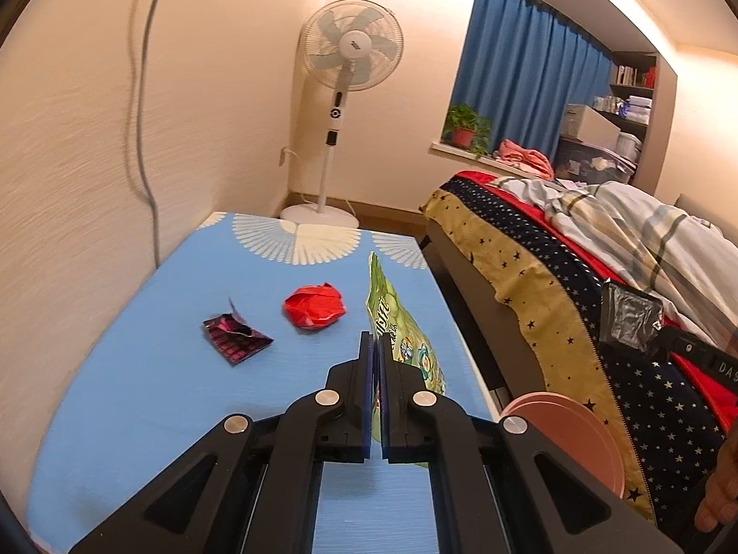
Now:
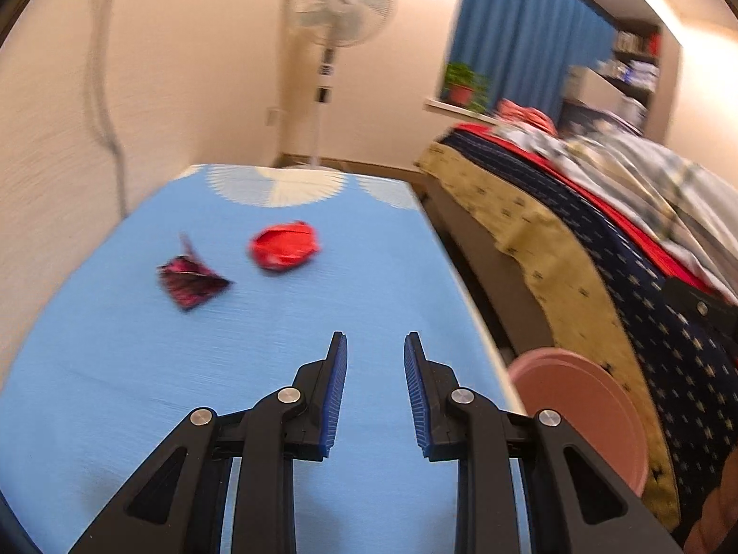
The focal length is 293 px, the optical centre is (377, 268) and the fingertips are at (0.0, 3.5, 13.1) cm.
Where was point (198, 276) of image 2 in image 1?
[246, 336]
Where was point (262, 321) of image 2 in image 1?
[301, 375]
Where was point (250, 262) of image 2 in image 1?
[285, 321]
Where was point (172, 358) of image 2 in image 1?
[228, 406]
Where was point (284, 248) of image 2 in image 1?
[315, 310]
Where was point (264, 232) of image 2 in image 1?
[295, 294]
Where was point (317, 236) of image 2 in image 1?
[342, 299]
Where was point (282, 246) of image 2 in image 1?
[313, 309]
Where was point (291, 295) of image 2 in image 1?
[324, 354]
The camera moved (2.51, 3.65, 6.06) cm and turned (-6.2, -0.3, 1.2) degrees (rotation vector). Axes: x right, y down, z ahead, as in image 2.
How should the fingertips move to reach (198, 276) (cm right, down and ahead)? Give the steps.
Same point in image 1: (246, 336)
Lens distortion: too large to triangulate
Depth: about 25.6 cm
Right of the camera: about -18.0 cm
Down from the camera: about 0.8 cm
From the fingertips = (right, down, depth) - fingertips = (-18.0, 0.8, 25.6) - (0.0, 3.5, 13.1) = (-18.0, -2.7, 12.5) cm
Between the fingers? no
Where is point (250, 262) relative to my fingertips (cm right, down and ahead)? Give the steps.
Same point in image 1: (285, 321)
Lens distortion: too large to triangulate
Depth: about 30.2 cm
Right of the camera: about -14.0 cm
Down from the camera: about -0.7 cm
From the fingertips = (right, down, depth) - fingertips = (-14.0, -0.7, 30.2) - (0.0, 3.5, 13.1) = (-14.0, -4.2, 17.1) cm
Between the fingers? no
